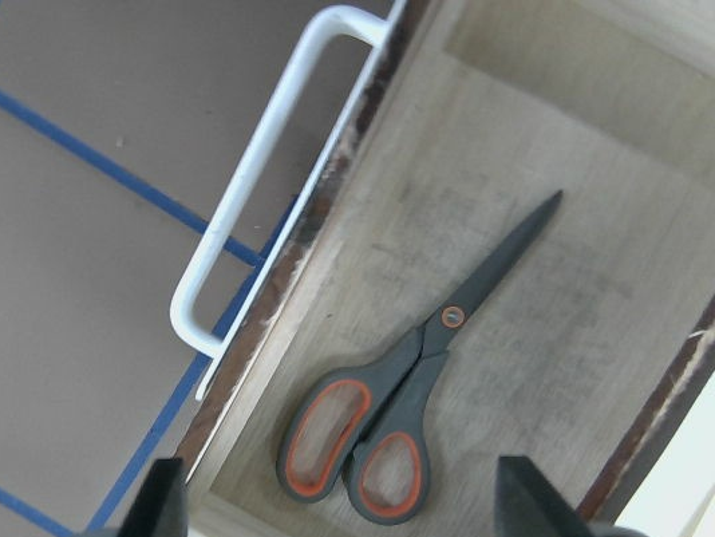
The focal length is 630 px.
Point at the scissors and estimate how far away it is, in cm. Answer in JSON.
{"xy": [362, 411], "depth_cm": 30.6}
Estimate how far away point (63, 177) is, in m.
0.418
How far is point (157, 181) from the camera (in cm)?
42.0
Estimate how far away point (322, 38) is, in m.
0.270
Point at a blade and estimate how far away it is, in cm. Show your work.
Location: (442, 327)
Endpoints: (423, 350), (551, 195)
Size in the image = sqrt((551 - 423)**2 + (350 - 195)**2) = 201 px
Physical size ~ 9.8 cm
Distance from the camera = focal length * physical size / size in the image = 630 * 9.8 / 201 = 30.7 cm
